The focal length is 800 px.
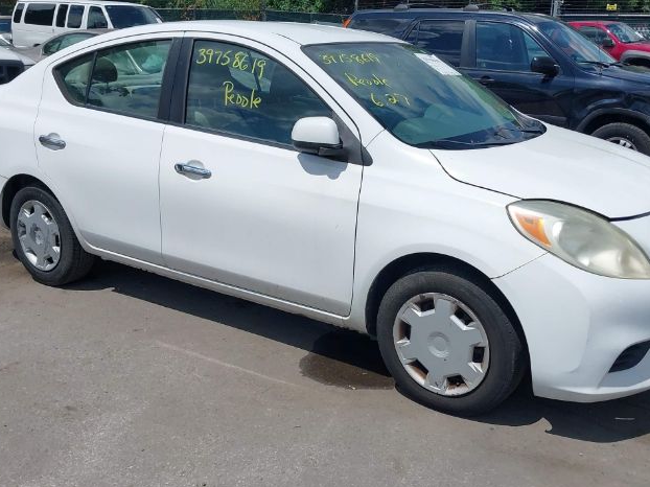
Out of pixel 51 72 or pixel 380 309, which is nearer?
pixel 380 309

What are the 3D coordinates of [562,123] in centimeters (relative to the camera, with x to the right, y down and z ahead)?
(247, -124, 825)

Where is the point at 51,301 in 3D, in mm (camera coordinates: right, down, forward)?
(-1762, 375, 5270)

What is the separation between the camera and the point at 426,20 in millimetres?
8913

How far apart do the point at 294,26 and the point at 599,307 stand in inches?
98.4

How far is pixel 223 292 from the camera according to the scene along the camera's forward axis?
14.9 ft

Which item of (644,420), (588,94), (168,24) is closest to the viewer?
(644,420)

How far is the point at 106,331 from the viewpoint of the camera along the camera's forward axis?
4.79 metres

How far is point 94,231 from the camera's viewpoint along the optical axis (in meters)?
4.97

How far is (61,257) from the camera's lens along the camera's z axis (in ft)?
17.4

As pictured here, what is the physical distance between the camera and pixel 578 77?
8.17 m

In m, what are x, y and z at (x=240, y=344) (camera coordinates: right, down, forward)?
(-0.48, 0.58, 4.62)

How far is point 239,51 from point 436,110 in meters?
1.12

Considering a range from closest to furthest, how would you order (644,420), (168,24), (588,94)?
(644,420) < (168,24) < (588,94)

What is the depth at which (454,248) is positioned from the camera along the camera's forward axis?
139 inches

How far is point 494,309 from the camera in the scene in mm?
3484

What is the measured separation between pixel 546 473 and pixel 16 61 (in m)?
6.84

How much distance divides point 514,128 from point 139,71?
2.25m

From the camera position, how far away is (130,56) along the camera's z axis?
4886 mm

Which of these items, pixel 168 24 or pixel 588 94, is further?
pixel 588 94

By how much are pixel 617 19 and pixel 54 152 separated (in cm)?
2217

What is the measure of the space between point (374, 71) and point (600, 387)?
205 centimetres

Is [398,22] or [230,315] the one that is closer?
[230,315]
